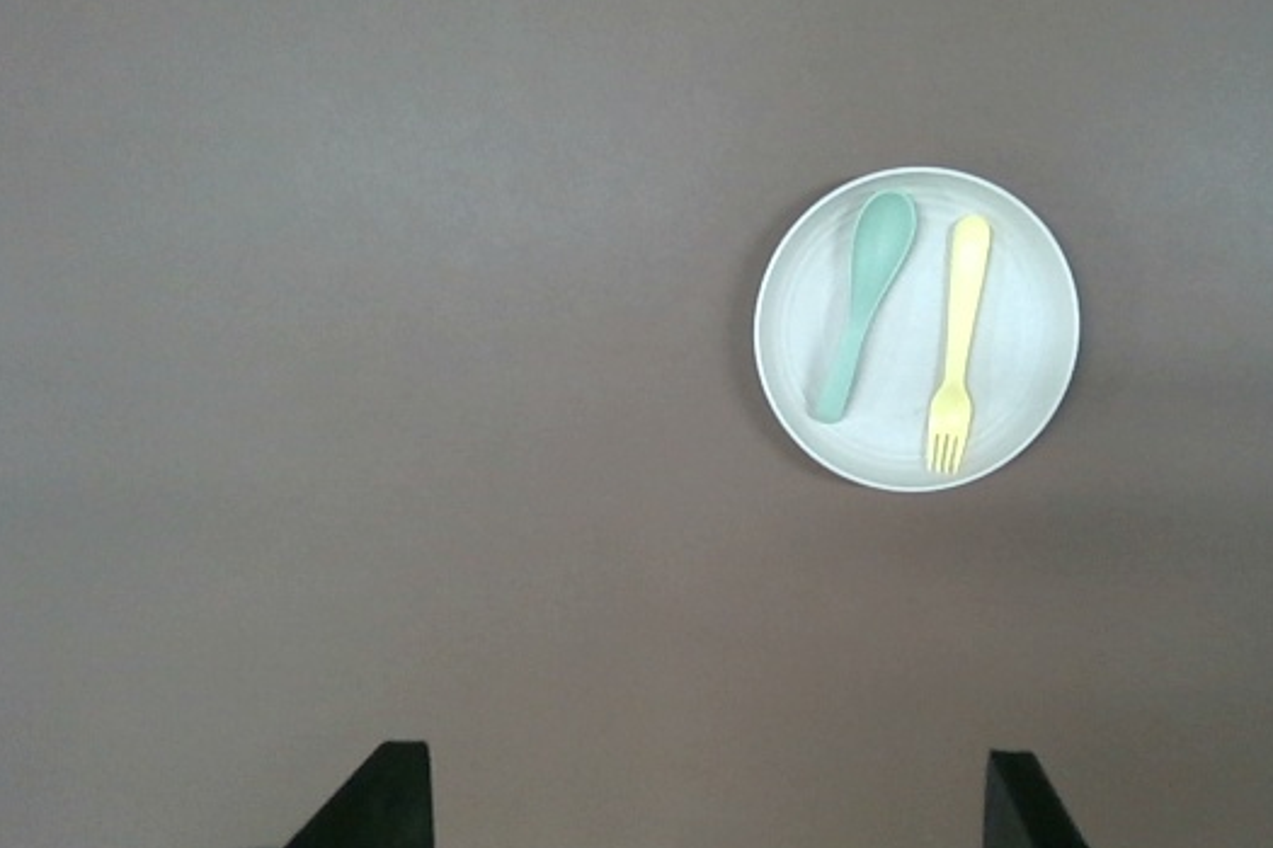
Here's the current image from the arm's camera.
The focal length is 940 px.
Query: Edge to edge, how wide is the plate near (1029, 318)?
Result: 0.202 m
Query: Find the depth of the fork.
Result: 0.580 m
Query: What's the z-distance of the grey-green spoon from the camera?
Result: 0.576 m
Query: Please tell me the depth of the plate near (1029, 318) as seen from the camera.
Result: 0.595 m
